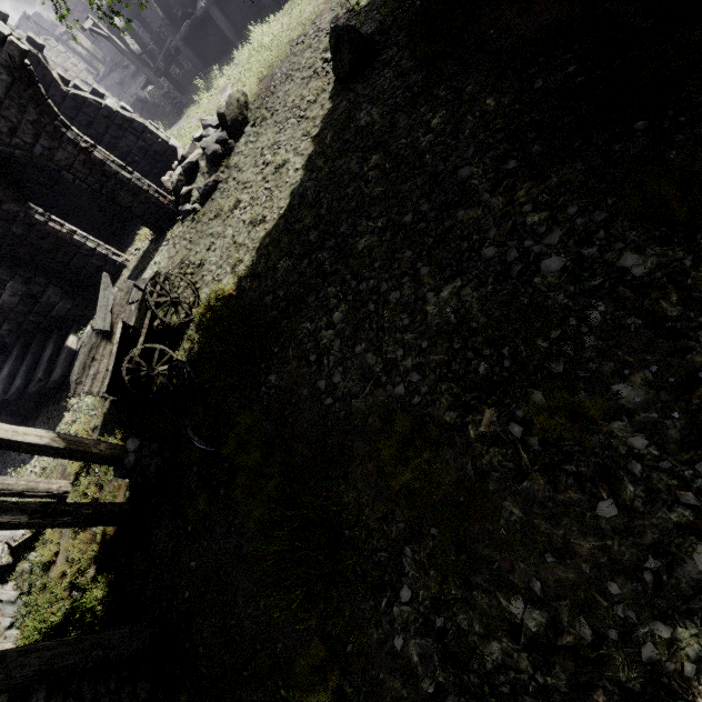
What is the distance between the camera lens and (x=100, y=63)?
1958 inches

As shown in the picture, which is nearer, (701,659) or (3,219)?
(701,659)

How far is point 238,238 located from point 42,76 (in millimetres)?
8846

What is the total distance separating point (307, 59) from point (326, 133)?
509cm

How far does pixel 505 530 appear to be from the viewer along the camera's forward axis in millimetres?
3346

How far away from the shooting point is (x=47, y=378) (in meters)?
11.3

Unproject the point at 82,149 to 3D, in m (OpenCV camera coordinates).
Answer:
(-7.37, -5.54, 9.78)

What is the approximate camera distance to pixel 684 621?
2511 mm

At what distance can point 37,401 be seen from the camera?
11840mm

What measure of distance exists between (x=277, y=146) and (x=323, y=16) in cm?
686

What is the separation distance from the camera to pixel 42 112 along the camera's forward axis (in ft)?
29.6

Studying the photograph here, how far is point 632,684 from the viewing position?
2538 millimetres

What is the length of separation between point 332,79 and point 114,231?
10932 millimetres

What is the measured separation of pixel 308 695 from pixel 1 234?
1452 centimetres

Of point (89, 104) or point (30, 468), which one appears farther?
point (89, 104)

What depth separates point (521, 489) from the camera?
3.42 meters

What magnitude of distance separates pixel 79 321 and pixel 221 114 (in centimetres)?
857

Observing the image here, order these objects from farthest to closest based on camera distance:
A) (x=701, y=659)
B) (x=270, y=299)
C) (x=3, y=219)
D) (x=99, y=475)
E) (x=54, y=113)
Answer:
1. (x=3, y=219)
2. (x=54, y=113)
3. (x=99, y=475)
4. (x=270, y=299)
5. (x=701, y=659)

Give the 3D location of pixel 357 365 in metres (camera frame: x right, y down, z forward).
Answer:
(0.10, 0.23, 5.23)

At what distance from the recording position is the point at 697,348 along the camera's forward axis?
3064mm

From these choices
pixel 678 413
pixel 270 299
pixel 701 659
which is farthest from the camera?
pixel 270 299

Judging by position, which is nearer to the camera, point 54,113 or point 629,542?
point 629,542

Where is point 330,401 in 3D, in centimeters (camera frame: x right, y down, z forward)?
(-29, 75, 522)
